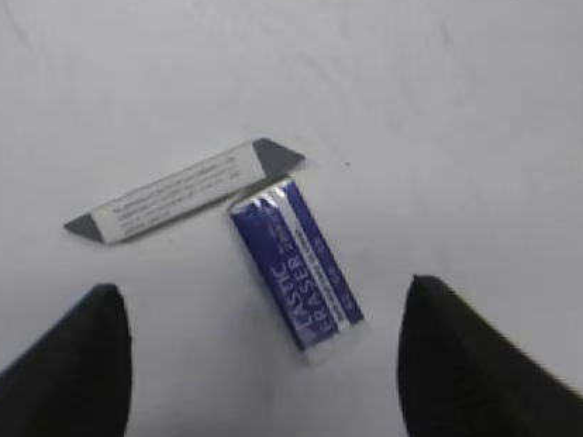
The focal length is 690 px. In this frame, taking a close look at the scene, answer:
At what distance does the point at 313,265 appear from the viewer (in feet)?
0.591

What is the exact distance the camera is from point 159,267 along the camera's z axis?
0.189 meters

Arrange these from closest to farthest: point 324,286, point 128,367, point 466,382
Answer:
point 466,382 < point 128,367 < point 324,286

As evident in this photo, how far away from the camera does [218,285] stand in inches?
7.48

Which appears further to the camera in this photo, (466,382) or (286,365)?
(286,365)

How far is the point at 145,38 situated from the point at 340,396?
0.111 meters

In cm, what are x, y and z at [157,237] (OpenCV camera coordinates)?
(-3.7, 0.5, 18.8)

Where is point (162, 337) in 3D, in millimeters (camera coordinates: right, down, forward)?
(-35, 33, 190)

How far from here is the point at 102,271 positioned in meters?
0.188

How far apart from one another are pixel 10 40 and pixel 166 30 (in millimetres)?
41

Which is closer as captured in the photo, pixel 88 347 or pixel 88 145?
pixel 88 347

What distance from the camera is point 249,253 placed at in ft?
0.593

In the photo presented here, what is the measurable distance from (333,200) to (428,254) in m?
0.031

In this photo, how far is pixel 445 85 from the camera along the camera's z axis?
7.45 inches

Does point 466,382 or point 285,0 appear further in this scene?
point 285,0

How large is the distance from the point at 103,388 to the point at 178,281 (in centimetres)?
8.8

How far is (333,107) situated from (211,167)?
1.54 inches

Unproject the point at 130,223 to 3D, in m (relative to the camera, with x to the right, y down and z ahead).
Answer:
(-0.040, 0.001, 0.172)

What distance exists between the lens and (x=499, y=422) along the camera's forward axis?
81mm

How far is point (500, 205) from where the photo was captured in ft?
0.633

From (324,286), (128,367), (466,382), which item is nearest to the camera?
(466,382)

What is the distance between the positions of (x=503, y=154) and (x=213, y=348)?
0.096m

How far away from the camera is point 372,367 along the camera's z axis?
0.638ft
